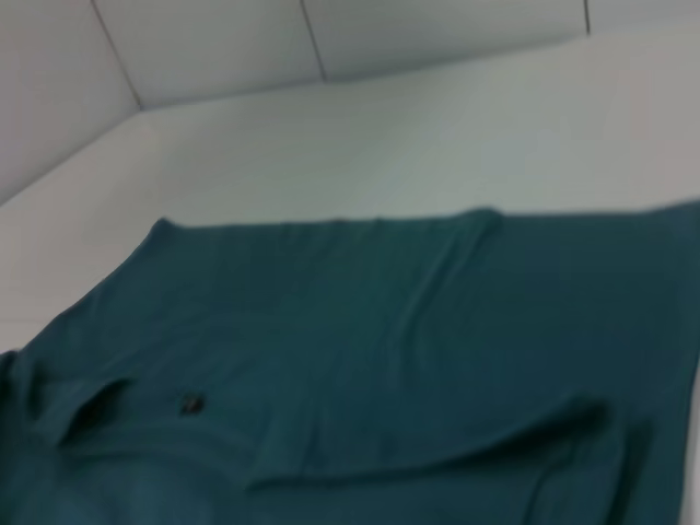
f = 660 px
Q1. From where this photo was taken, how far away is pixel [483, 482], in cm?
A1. 34cm

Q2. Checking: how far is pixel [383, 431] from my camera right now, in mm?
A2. 385mm

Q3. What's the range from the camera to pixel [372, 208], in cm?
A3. 63cm

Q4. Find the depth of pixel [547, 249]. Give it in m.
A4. 0.49m

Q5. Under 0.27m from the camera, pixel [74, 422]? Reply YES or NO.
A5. NO

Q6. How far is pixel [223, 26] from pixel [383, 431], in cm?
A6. 82cm

